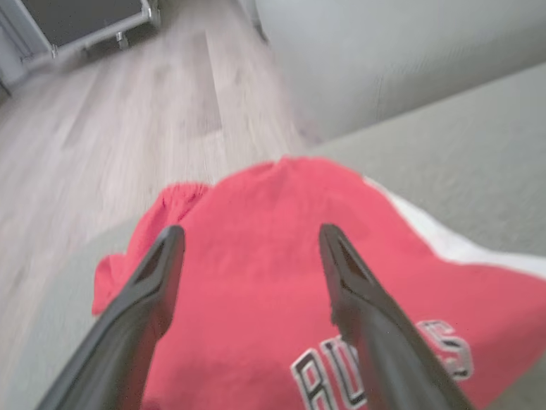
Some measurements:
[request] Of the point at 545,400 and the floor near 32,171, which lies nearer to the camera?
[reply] The point at 545,400.
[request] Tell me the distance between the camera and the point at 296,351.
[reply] 11.7 cm.
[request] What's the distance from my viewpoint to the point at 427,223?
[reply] 22.1 cm.
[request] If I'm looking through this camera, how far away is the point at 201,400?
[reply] 10.7 cm.
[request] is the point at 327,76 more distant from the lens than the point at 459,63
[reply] Yes.
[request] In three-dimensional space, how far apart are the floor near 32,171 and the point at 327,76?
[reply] 131.7 cm.
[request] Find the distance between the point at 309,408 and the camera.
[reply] 11.1 cm.
